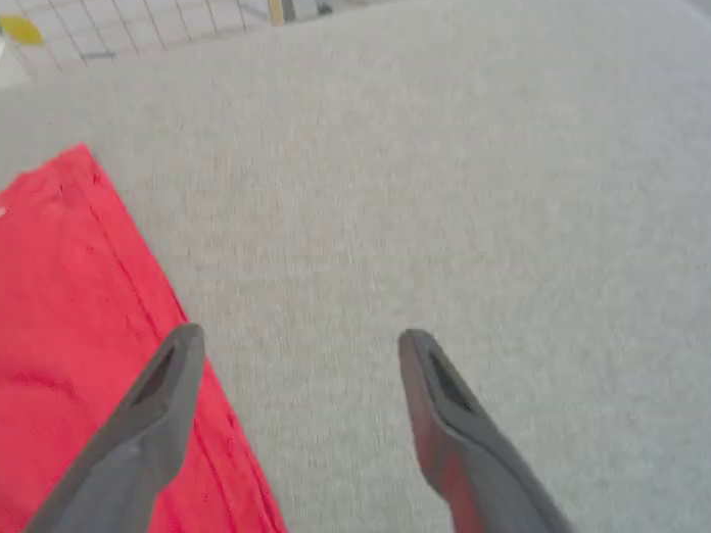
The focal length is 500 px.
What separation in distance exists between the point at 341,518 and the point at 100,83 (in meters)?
0.366

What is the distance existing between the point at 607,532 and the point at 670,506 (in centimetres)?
2.8

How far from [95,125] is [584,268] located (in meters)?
0.331

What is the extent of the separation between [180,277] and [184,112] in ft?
0.474

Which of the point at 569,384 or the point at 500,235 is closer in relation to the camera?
the point at 569,384

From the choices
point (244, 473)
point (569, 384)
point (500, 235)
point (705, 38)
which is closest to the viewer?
point (244, 473)

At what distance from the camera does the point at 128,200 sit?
30.2 centimetres

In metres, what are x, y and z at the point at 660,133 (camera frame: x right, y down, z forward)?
(0.173, -0.076, 0.316)

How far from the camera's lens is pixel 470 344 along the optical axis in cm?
24.0

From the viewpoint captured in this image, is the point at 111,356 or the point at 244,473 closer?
the point at 244,473

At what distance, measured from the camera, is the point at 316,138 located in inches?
12.78

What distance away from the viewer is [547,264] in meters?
0.263

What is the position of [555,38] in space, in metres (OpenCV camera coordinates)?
(0.136, -0.157, 0.375)

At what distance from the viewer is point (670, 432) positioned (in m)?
0.223

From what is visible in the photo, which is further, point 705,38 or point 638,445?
point 705,38

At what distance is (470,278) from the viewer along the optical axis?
25.9 centimetres

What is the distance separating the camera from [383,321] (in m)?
0.247

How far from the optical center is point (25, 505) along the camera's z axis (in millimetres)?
199

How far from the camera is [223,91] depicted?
361 millimetres

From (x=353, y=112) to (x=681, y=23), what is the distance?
24.0cm

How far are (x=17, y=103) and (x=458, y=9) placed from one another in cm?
35.6

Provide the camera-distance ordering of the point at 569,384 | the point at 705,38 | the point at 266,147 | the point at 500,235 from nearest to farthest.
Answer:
the point at 569,384
the point at 500,235
the point at 266,147
the point at 705,38

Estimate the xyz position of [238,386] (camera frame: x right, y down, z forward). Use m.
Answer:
(-0.055, 0.057, 0.231)
